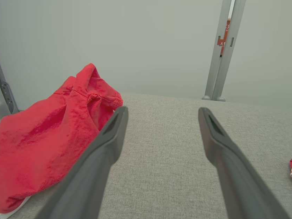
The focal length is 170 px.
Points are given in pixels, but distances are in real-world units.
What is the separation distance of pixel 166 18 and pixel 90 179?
2.255ft

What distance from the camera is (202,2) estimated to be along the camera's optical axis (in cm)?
59.0

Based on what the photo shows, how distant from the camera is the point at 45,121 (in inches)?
10.44

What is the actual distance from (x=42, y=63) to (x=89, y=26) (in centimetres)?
29.3

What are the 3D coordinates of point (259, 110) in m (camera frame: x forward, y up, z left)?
(0.406, -0.004, -0.283)

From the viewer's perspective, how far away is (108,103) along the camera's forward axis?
30.9 cm

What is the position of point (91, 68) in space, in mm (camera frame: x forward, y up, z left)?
(272, 64, 84)

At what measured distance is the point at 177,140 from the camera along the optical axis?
0.992 feet

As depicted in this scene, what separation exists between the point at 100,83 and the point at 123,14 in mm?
476

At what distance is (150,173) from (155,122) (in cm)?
12.2

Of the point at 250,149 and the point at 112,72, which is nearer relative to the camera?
the point at 250,149

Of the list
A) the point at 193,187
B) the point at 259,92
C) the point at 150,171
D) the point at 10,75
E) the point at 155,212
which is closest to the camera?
the point at 155,212

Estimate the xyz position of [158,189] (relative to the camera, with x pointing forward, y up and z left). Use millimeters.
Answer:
(225, -104, -17)

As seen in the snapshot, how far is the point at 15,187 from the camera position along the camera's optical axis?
0.202 m

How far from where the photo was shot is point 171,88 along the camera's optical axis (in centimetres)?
77.4

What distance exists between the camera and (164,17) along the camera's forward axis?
632 mm

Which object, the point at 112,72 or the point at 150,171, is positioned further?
the point at 112,72

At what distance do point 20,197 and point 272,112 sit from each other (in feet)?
1.689

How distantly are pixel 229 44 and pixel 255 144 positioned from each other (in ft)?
1.649

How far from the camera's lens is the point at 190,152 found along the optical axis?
277 mm

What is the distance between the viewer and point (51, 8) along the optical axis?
66.8 centimetres

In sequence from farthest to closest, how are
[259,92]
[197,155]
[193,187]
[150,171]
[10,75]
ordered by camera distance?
[10,75]
[259,92]
[197,155]
[150,171]
[193,187]

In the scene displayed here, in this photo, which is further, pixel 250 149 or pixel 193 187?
pixel 250 149
